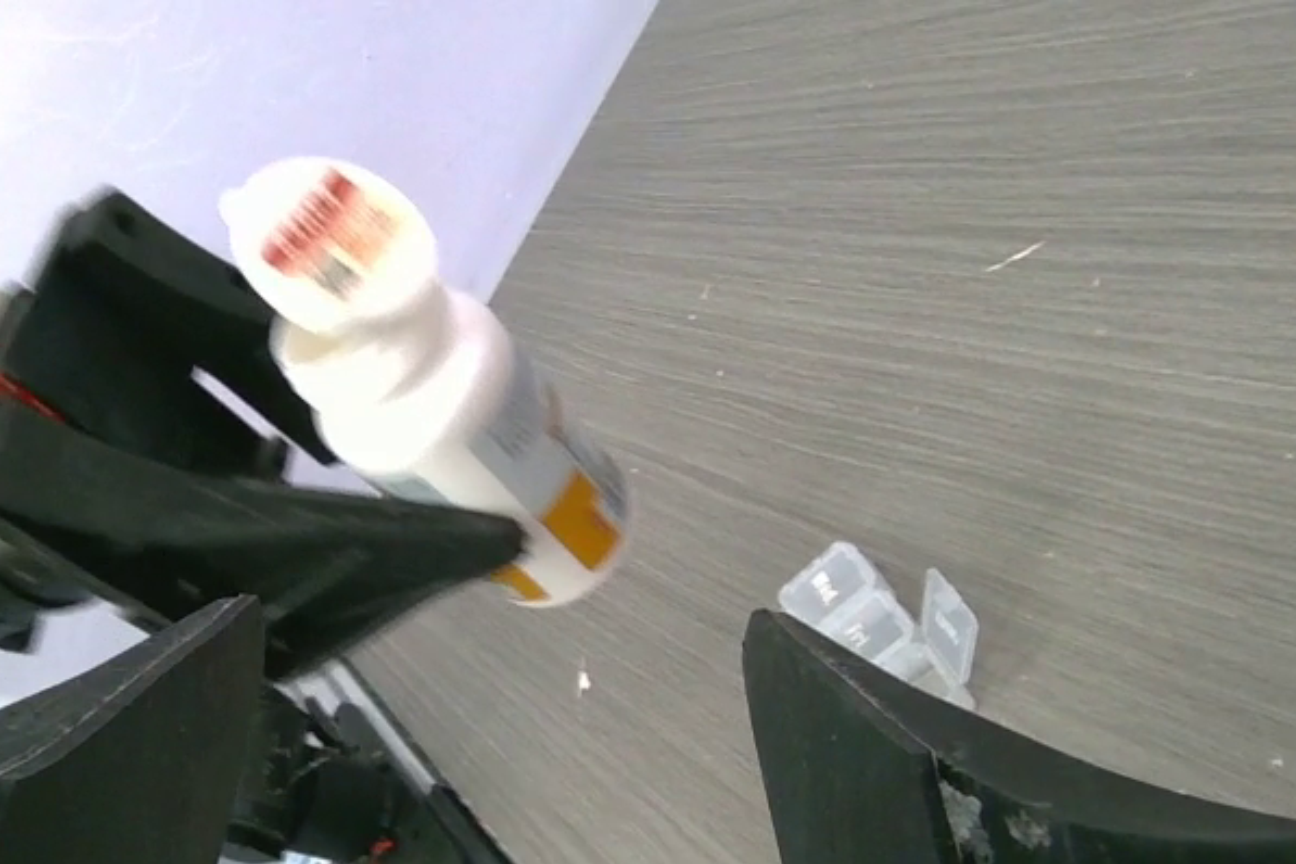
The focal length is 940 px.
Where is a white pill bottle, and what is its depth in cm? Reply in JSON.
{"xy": [448, 424], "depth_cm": 20.3}
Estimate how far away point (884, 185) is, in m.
0.494
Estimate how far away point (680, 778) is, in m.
0.439
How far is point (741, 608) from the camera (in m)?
0.453
